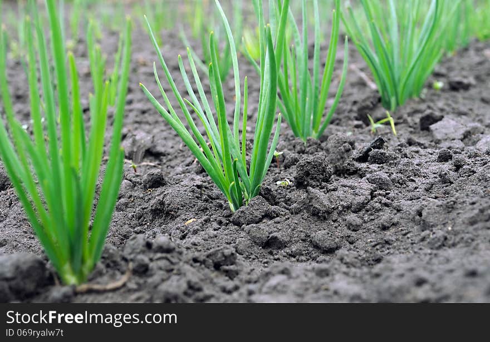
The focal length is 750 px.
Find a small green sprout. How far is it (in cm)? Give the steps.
Position in the image: (381, 123)
Edge pixels: (369, 121), (394, 123)
Apparent span = sqrt((394 - 369)**2 + (123 - 121)**2) = 25 px
True span ~ 4.0 cm
Depth = focal length * true span / apparent span = 750 * 4.0 / 25 = 120.0 cm
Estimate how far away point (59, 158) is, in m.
0.823
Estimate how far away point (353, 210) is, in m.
0.974
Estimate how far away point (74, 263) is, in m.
0.842
